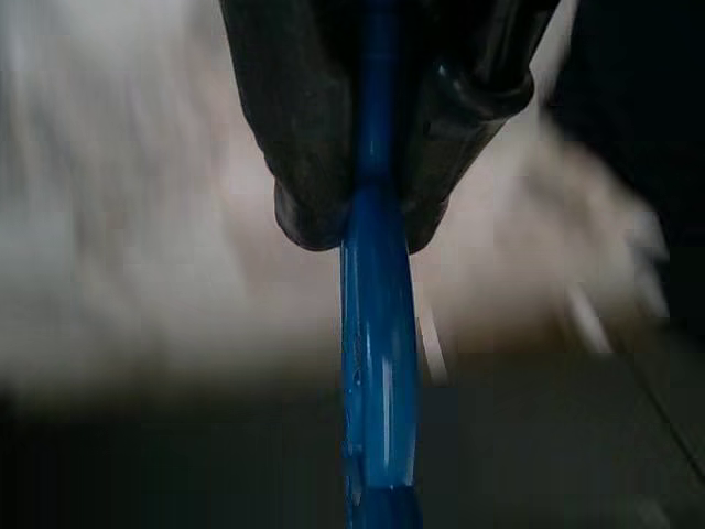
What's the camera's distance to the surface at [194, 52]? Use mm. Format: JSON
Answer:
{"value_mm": 696}
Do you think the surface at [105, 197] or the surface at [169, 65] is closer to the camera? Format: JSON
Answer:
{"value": "surface at [169, 65]"}
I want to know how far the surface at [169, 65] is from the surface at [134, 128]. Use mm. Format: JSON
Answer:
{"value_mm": 135}
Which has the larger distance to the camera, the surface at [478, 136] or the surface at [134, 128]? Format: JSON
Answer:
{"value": "surface at [134, 128]"}
